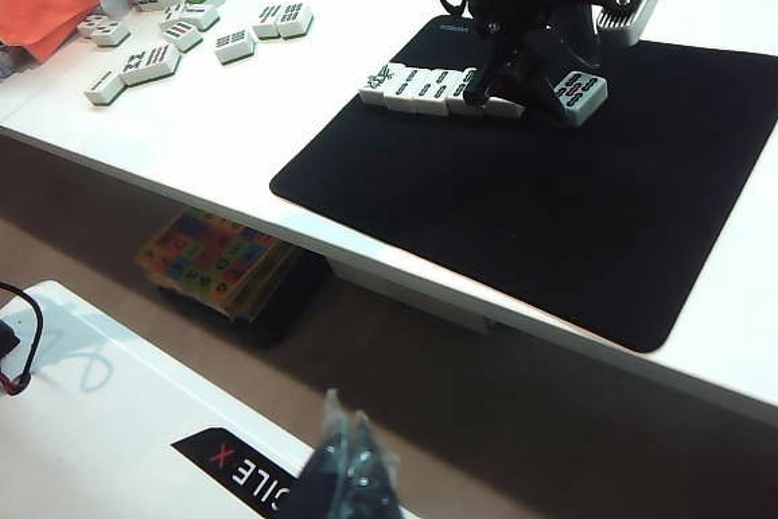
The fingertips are 26.3 centimeters off the table.
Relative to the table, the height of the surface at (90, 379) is 1.7 centimeters.
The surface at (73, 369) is 1.5 centimeters above the table.
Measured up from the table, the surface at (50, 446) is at 1.7 centimeters.
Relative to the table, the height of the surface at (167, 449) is 2.1 centimeters.
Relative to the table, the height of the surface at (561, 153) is 0.0 centimeters.
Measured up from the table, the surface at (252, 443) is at 2.1 centimeters.
